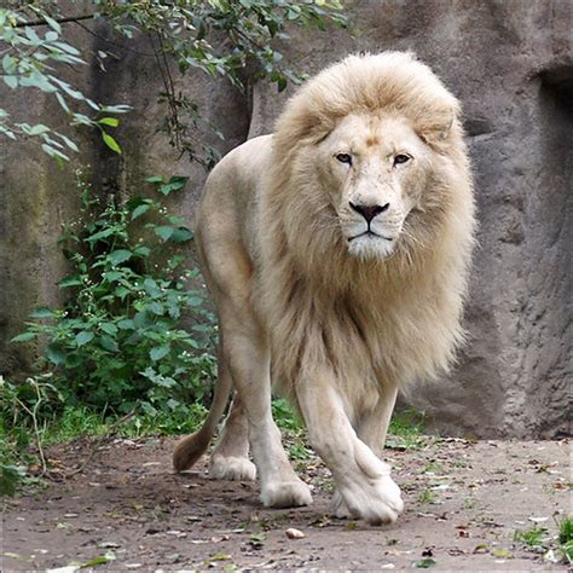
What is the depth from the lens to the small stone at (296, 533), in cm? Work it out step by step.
Opposite edges: (285, 533), (304, 534)
Physical span parallel to the image plane ~ 6.6 cm
Apparent span = sqrt((304 - 285)**2 + (534 - 533)**2) = 19 px
Focal length ~ 2620 px
Distance from the camera = focal length * physical span / apparent span = 2620 * 6.6 / 19 = 910.1 cm
